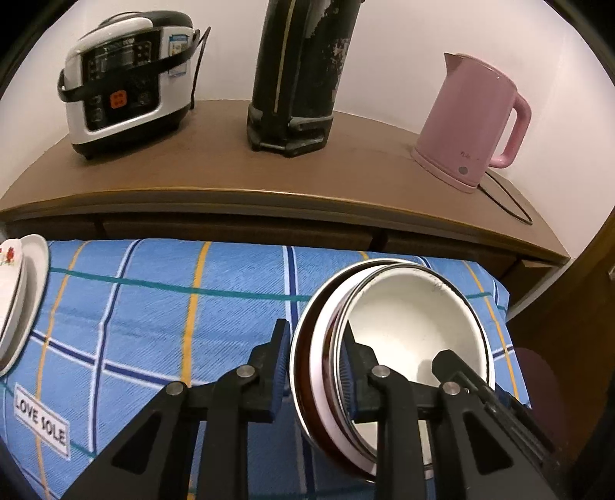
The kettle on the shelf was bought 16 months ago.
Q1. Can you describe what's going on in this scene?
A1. A black gripper is reaching towards some nested bowls standing on their side on a patterned cloth. Behind them is a raised brown shelf holding a cooker-like appliance, a tall dark container and a kettle. Part of some stacked plates shows at the left edge.

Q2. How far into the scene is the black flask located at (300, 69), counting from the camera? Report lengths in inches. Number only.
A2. 7.1

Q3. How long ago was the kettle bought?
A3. 16 months ago

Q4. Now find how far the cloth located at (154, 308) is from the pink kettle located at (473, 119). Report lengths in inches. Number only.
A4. 18.4

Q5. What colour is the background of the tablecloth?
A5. The tablecloth has a blue background.

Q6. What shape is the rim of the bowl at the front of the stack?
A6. Round

